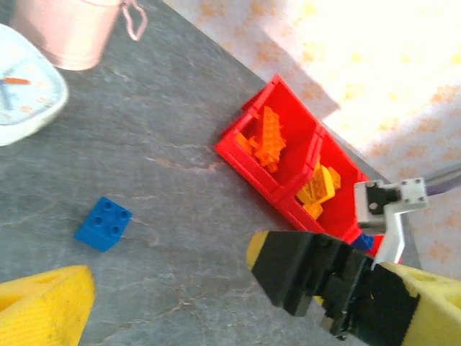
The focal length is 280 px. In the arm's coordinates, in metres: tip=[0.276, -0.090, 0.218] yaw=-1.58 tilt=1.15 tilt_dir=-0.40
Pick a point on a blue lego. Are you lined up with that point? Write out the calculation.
Blue lego: pixel (106, 223)
Where the gripper would land if lowered vertically: (71, 319)
Error right in the picture: about 0.000 m
Error up in the picture: about 0.071 m
Picture right, in the arm's axes = (cos(yaw), sin(yaw)) = (cos(-1.58), sin(-1.58)) = (-0.009, -1.000)
Picture up, in the arm's axes = (-sin(yaw), cos(yaw)) = (1.000, -0.009)
Move = error right * picture right + error up * picture up = 0.000 * (-0.009, -1.000) + 0.071 * (1.000, -0.009) = (0.071, -0.001) m
Goal = tip + move = (0.276, -0.090) + (0.071, -0.001) = (0.347, -0.091) m
Distance to move = sqrt(0.071^2 + (-0.001)^2) = 0.071 m
Lined up (within 0.02 m)? 0.071 >= 0.02, so no
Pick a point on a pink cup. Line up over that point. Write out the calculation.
Pink cup: pixel (70, 30)
Where the gripper would land if lowered vertically: (71, 319)
Error right in the picture: about -0.081 m
Error up in the picture: about 0.250 m
Picture right, in the arm's axes = (cos(yaw), sin(yaw)) = (cos(-1.58), sin(-1.58)) = (-0.009, -1.000)
Picture up, in the arm's axes = (-sin(yaw), cos(yaw)) = (1.000, -0.009)
Move = error right * picture right + error up * picture up = -0.081 * (-0.009, -1.000) + 0.250 * (1.000, -0.009) = (0.251, 0.079) m
Goal = tip + move = (0.276, -0.090) + (0.251, 0.079) = (0.527, -0.011) m
Distance to move = sqrt(0.251^2 + 0.079^2) = 0.263 m
Lined up to begin with (within 0.02 m)? 0.263 >= 0.02, so no
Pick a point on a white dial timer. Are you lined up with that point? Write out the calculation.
White dial timer: pixel (34, 93)
Where the gripper would land if lowered vertically: (71, 319)
Error right in the picture: about -0.088 m
Error up in the picture: about 0.179 m
Picture right, in the arm's axes = (cos(yaw), sin(yaw)) = (cos(-1.58), sin(-1.58)) = (-0.009, -1.000)
Picture up, in the arm's axes = (-sin(yaw), cos(yaw)) = (1.000, -0.009)
Move = error right * picture right + error up * picture up = -0.088 * (-0.009, -1.000) + 0.179 * (1.000, -0.009) = (0.180, 0.086) m
Goal = tip + move = (0.276, -0.090) + (0.180, 0.086) = (0.456, -0.004) m
Distance to move = sqrt(0.180^2 + 0.086^2) = 0.199 m
Lined up (within 0.02 m)? 0.199 >= 0.02, so no
